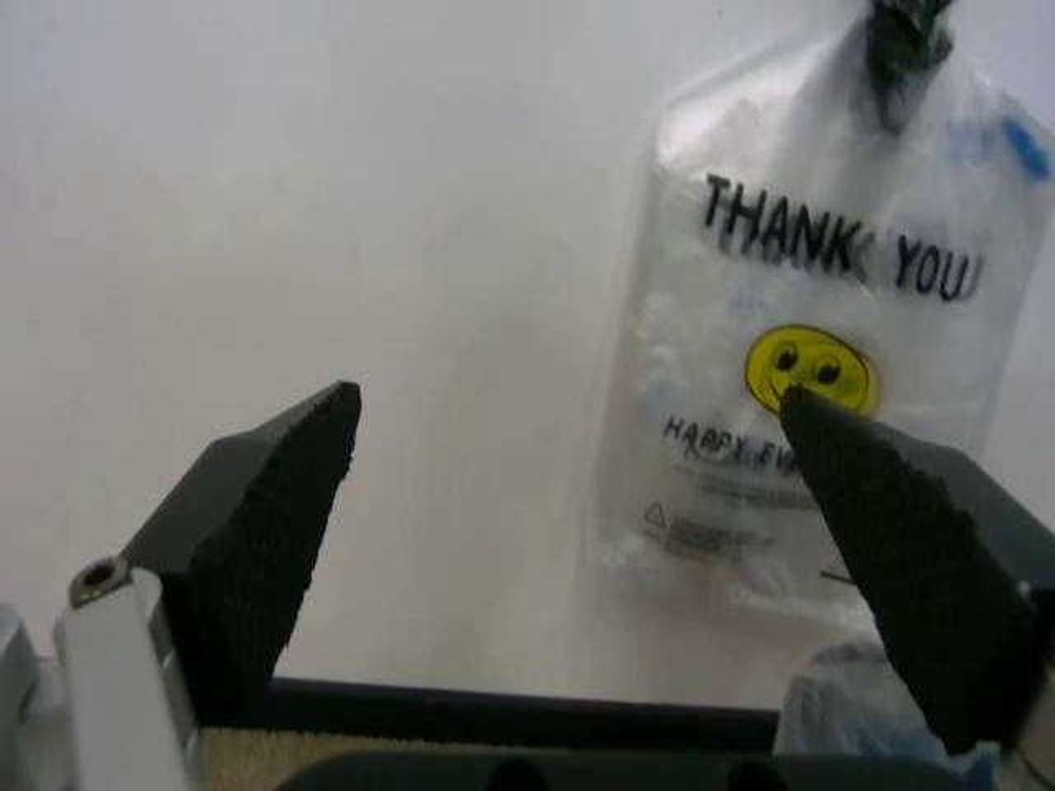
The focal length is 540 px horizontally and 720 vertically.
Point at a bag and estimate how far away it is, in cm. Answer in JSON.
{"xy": [844, 256], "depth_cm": 42.8}
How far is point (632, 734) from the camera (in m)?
0.587
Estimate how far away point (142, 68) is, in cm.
38.8
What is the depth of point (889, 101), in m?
0.394
